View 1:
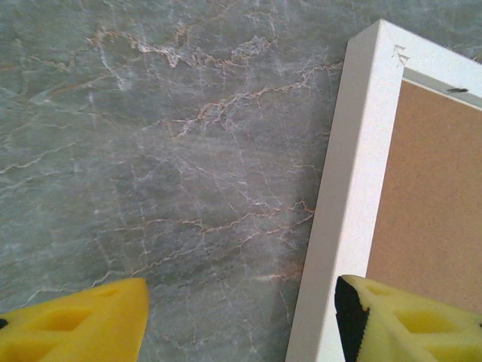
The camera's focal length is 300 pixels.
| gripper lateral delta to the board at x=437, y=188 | 11cm right |
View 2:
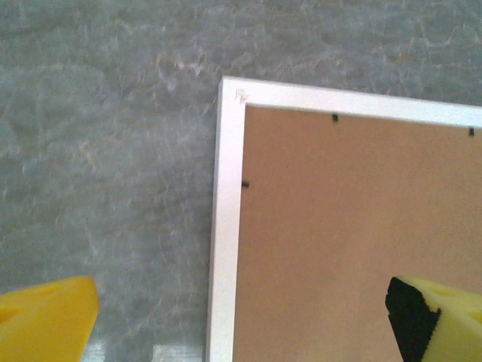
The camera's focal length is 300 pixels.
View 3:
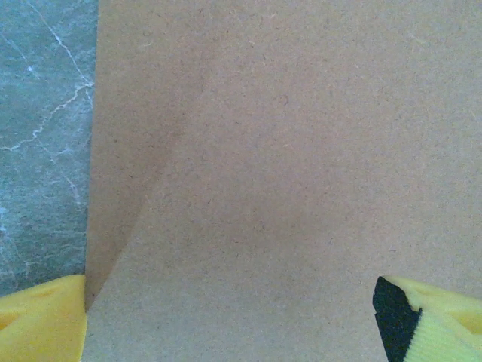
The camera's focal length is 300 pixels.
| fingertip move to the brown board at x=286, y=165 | 2cm right, 3cm up and 3cm forward |
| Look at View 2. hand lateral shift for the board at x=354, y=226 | 10cm right |
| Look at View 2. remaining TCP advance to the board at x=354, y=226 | 15cm |
